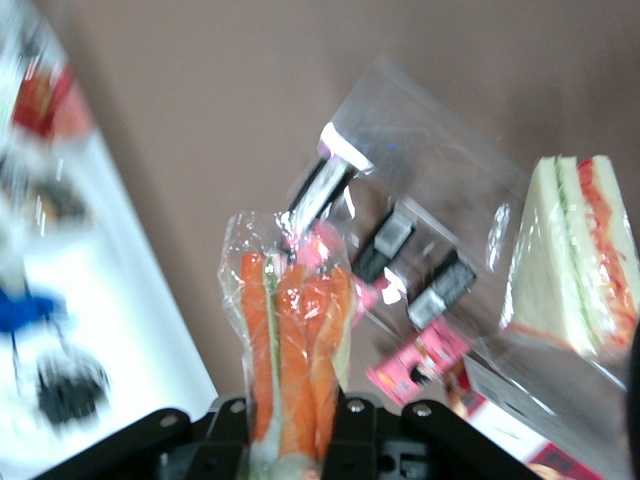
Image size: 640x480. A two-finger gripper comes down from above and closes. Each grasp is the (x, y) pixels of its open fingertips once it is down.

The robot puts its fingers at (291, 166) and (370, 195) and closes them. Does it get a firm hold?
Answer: Yes

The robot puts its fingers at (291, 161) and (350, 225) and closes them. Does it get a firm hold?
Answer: Yes

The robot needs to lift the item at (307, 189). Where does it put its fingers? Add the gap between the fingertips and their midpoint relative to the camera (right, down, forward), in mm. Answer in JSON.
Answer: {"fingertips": [[302, 170], [354, 197]], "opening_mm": 57, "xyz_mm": [4, -54, 372]}

